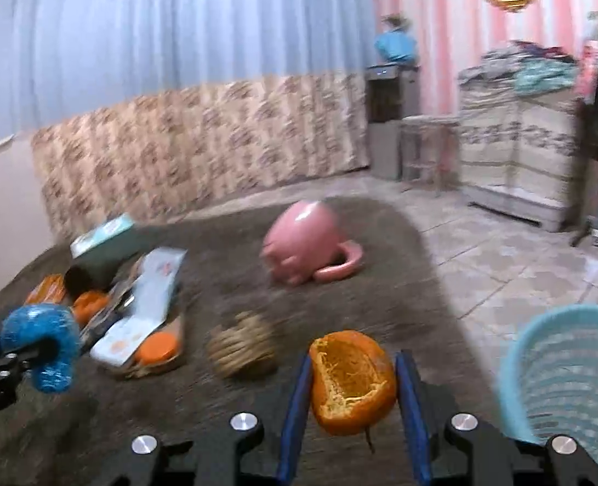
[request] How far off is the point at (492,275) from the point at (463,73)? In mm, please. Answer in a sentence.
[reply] In the real scene, the point at (463,73) and the point at (492,275) are separated by 1293 mm, point to point.
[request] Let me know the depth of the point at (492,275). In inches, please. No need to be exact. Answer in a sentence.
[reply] From the lens, the point at (492,275) is about 48 in away.
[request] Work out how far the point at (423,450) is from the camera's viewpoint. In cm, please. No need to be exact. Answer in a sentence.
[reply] Measured from the camera, the point at (423,450) is 6 cm away.
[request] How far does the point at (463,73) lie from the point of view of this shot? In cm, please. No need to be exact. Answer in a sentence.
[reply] The distance between the lens and the point at (463,73) is 170 cm.
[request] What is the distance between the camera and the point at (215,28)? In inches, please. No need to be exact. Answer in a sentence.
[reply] In camera coordinates, the point at (215,28) has a depth of 84 in.
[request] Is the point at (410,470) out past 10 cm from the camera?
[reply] yep
